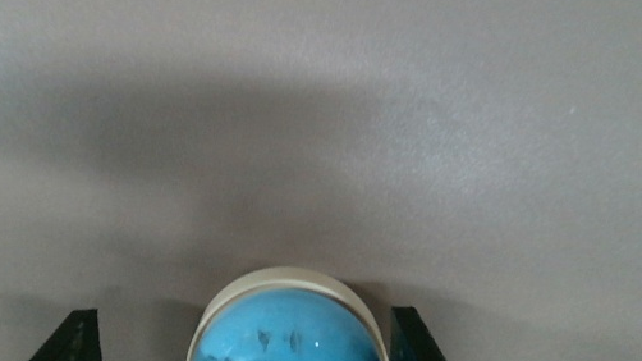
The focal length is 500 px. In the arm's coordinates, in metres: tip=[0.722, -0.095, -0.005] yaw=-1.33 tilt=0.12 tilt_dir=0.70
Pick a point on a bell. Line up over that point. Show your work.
Bell: pixel (287, 357)
Where the gripper would land: (244, 316)
Error right in the image ≈ 0.015 m
Error up in the image ≈ 0.002 m
Image right, in the arm's axes = (cos(yaw), sin(yaw)) = (cos(-1.33), sin(-1.33)) = (0.238, -0.971)
Image up, in the arm's axes = (-sin(yaw), cos(yaw)) = (0.971, 0.238)
Move = error right × image right + error up × image up = 0.015 × (0.238, -0.971) + 0.002 × (0.971, 0.238) = (0.006, -0.014) m
New position = tip + move = (0.722, -0.095) + (0.006, -0.014) = (0.728, -0.109) m
Length of the move = √(0.006² + (-0.014)²) = 0.015 m
Lined up before moving (within 0.02 m)? 0.015 < 0.02, so yes
